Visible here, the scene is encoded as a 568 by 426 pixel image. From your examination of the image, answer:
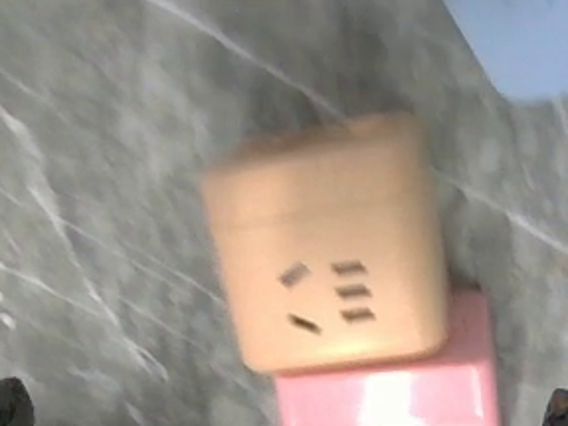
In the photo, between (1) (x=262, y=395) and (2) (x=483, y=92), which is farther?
(1) (x=262, y=395)

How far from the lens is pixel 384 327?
21.9 cm

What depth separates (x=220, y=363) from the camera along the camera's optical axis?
11.64 inches

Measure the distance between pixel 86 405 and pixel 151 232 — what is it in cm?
7.3

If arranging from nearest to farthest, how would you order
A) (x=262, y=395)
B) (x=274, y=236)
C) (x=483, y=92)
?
(x=274, y=236) → (x=483, y=92) → (x=262, y=395)

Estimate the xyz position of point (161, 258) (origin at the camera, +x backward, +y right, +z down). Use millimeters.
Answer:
(-290, -41, 16)

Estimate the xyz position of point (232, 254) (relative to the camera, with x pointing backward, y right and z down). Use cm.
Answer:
(-22.2, -1.3, 1.1)

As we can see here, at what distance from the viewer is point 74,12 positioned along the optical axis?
274mm

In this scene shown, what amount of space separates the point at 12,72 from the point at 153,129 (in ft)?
0.161

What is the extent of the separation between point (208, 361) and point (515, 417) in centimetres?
10.7

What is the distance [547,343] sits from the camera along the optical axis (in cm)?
27.1

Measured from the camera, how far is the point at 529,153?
0.258m

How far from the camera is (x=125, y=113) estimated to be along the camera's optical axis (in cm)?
27.9

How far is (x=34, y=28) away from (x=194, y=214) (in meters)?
0.076

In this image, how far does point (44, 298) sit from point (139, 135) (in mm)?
70

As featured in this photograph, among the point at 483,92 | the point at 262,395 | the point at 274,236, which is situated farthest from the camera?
the point at 262,395

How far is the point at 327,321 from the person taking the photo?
8.71 inches

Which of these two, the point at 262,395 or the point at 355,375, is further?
the point at 262,395

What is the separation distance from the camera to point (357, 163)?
8.31 inches

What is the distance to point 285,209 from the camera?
216mm

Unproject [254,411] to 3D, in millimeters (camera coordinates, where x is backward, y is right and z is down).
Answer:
(-298, -10, 70)

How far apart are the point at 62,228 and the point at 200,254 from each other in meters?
0.049
